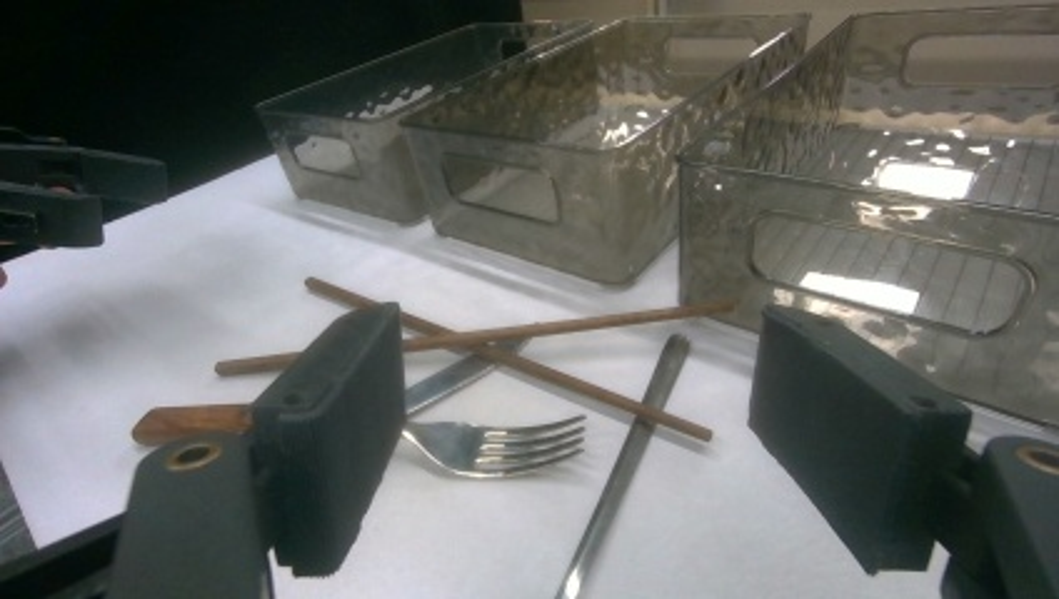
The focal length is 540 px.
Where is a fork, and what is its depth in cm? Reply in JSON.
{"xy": [483, 452], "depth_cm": 21.1}
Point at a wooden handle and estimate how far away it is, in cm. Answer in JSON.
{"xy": [171, 423], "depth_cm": 23.7}
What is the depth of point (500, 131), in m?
0.393
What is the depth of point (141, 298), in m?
0.353
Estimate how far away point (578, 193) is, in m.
0.258
